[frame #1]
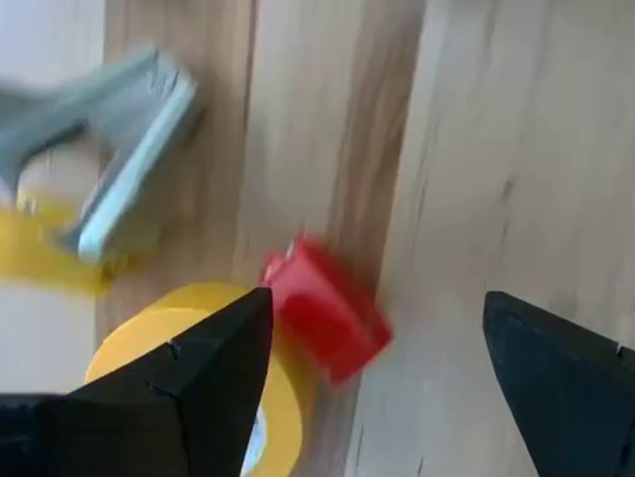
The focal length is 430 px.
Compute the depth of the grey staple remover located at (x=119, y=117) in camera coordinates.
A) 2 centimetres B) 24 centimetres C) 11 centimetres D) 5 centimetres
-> C
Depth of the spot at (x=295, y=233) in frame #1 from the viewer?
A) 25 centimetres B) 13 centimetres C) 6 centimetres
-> B
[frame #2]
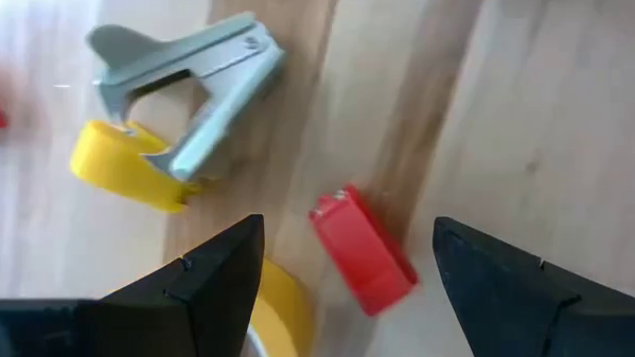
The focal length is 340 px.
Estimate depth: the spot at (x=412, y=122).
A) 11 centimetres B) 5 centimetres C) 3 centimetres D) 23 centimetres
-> A
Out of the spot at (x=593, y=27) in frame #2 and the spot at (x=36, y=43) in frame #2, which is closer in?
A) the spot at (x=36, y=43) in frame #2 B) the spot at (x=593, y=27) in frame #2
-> B
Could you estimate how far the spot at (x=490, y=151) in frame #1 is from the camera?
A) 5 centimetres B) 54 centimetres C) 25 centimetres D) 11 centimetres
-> D
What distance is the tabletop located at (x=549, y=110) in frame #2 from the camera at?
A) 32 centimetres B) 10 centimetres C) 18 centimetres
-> B
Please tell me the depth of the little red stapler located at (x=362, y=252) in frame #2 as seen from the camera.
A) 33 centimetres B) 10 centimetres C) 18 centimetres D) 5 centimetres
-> B
